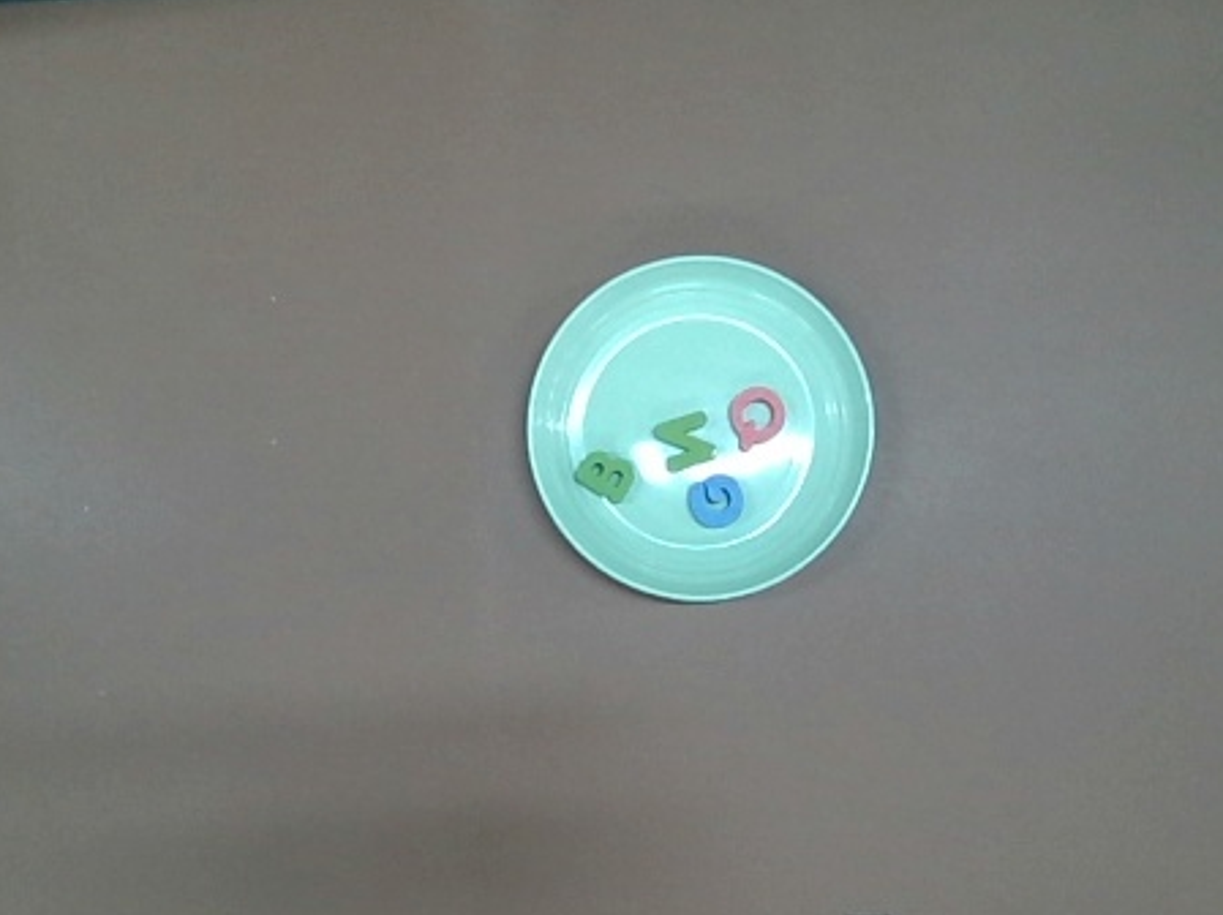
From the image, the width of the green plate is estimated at 0.198 metres.
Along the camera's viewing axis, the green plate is 0.622 metres out.
